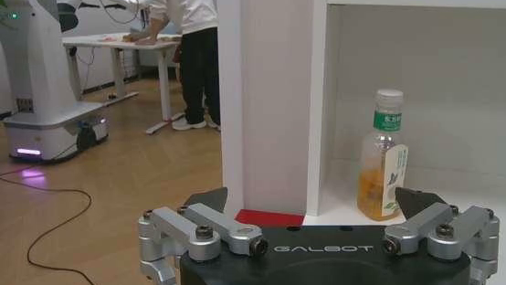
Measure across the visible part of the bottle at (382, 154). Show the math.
True span ≈ 6.7 cm
Edge pixels: (362, 152), (407, 157)
Span in pixels = sqrt((407 - 362)^2 + (157 - 152)^2) = 45 px
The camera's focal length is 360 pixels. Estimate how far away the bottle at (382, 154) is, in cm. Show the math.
Depth = focal length * true span / span in pixels = 360 * 6.7 / 45 = 53.6 cm
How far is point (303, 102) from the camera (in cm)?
78.5
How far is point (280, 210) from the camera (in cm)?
87.2
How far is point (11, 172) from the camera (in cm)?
229.5
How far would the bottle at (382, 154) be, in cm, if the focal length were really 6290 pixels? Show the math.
Depth = focal length * true span / span in pixels = 6290 * 6.7 / 45 = 936.5 cm
